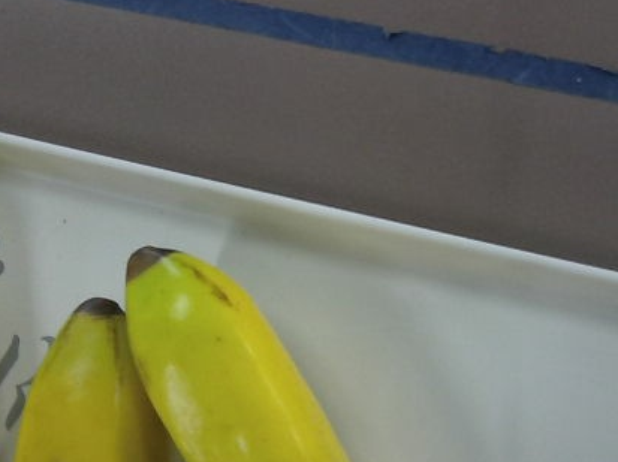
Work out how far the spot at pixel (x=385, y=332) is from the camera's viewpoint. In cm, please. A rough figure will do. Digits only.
19
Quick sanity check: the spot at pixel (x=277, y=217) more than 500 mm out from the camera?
No
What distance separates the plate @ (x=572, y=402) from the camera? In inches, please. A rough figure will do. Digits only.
7
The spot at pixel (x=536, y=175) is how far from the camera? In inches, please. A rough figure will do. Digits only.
8
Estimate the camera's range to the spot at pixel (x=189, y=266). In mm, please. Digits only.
177
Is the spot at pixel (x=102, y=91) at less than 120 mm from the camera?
No
